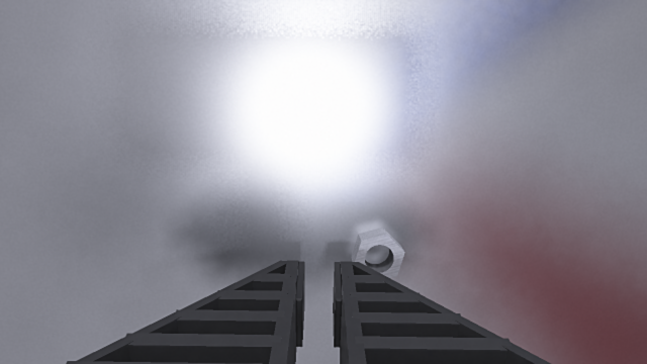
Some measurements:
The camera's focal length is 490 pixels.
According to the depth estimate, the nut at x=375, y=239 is 0.13 meters from the camera.
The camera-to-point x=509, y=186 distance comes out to 0.14 meters.
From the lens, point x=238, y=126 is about 0.13 meters away.
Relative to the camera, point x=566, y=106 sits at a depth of 0.14 meters.
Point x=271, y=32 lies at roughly 0.13 meters from the camera.
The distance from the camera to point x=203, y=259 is 0.14 meters.
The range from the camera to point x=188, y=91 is 0.13 meters.
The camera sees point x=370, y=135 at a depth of 0.14 meters.
